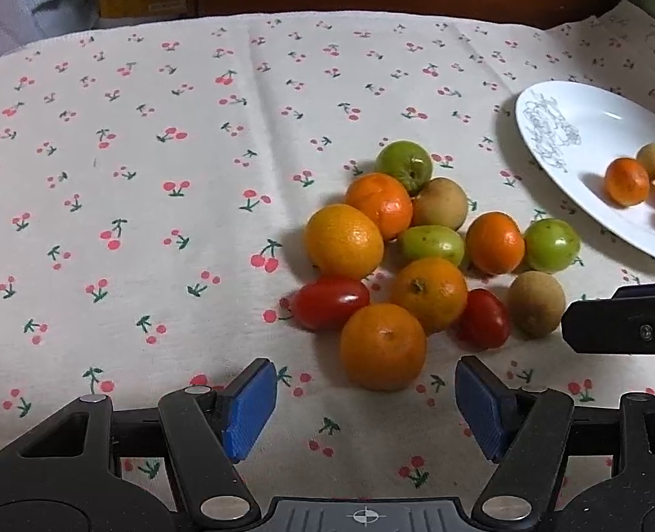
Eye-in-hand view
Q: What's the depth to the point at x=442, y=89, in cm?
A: around 32.8 cm
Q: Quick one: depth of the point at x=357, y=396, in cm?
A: around 17.8 cm
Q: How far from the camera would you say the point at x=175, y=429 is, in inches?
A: around 3.4 in
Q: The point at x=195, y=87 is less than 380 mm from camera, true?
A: yes
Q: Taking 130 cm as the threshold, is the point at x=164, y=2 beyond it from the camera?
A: no
